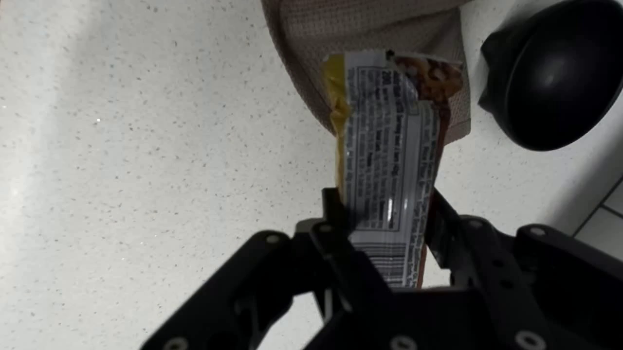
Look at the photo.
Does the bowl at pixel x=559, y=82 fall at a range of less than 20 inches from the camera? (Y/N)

Y

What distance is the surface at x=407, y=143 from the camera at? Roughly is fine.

5 inches

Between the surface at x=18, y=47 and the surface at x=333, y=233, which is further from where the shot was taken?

the surface at x=18, y=47

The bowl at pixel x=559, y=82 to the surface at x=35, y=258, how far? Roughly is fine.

19 inches

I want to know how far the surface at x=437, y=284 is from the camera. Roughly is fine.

17 inches

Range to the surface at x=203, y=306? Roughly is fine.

3 inches

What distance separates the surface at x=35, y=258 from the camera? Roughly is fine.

11 inches

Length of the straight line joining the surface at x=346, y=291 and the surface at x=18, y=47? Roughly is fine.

11 inches

